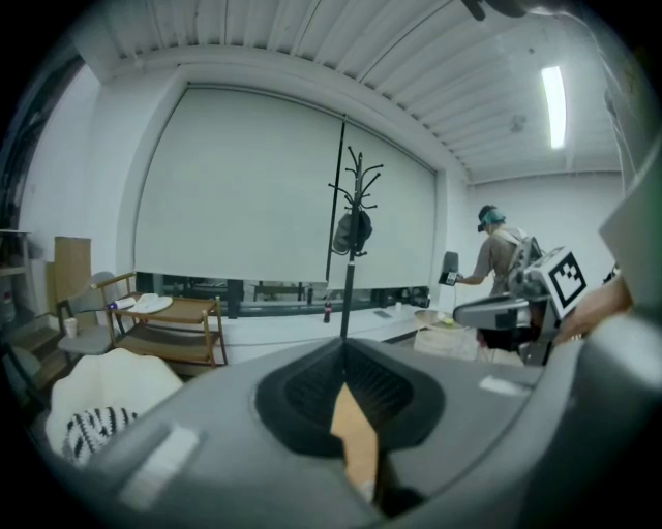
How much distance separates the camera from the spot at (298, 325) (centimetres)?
Around 128.2 centimetres.

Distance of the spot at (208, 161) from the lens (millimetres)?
That's 924 millimetres.

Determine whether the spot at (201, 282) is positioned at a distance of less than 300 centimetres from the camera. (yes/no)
Yes

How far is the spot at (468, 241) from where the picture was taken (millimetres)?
Roughly 2514 millimetres.

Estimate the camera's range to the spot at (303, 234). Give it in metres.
Looks like 1.352 metres.

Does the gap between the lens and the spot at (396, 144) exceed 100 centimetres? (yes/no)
Yes

